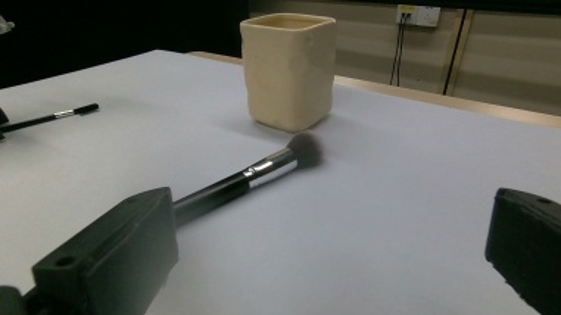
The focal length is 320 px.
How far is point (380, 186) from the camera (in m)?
0.274
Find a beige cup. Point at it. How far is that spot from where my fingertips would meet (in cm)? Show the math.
Where the fingertips would meet: pixel (326, 194), depth ≈ 11.2 cm
Beige cup: pixel (289, 40), depth ≈ 29.2 cm
Ahead = object depth - fingertip depth = 29.2 - 11.2 = 18.0 cm
Right of the fingertips ≈ -2.0 cm
Down from the fingertips ≈ -13.1 cm
Straight-line distance = √(ahead² + right² + down²) = √(18.0² + (-2.0)² + (-13.1)²) = 22.4 cm
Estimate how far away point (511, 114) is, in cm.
45.0
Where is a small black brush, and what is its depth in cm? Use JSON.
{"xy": [301, 155], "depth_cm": 28.8}
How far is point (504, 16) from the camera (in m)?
1.204
